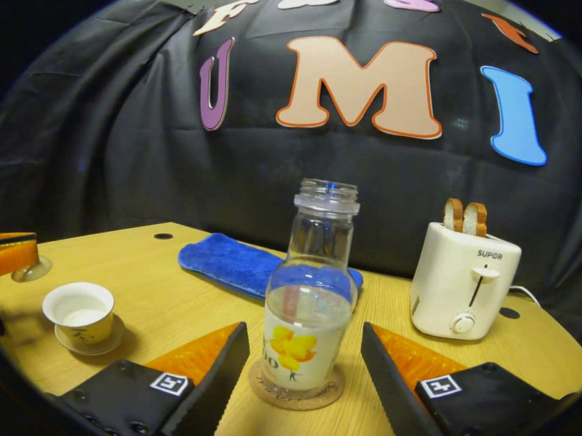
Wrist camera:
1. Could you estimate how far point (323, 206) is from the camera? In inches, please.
5.2in.
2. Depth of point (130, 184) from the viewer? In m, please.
0.931m.
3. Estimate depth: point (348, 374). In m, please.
0.184m.
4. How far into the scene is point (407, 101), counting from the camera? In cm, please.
40.0cm.
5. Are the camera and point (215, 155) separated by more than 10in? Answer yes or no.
Yes.
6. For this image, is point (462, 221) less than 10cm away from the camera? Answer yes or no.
No.
